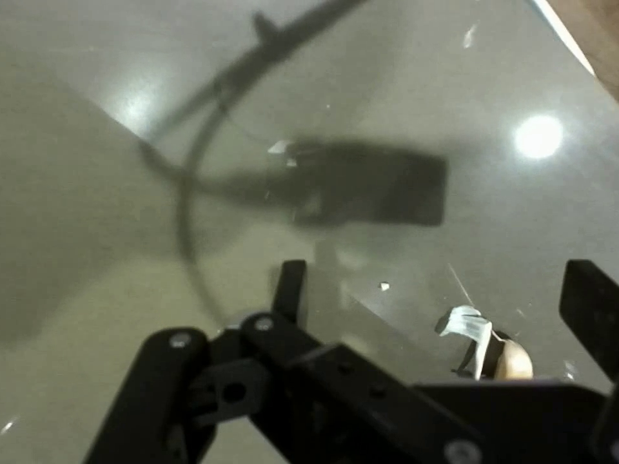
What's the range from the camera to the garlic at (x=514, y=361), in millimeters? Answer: about 233 mm
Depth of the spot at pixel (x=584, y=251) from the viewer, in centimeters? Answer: about 22 cm
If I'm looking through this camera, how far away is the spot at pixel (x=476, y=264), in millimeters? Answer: about 227 mm
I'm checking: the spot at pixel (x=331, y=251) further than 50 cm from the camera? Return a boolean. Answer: false
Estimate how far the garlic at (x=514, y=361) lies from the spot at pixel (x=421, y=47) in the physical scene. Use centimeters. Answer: about 16 cm
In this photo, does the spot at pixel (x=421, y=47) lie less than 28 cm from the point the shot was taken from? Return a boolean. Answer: true
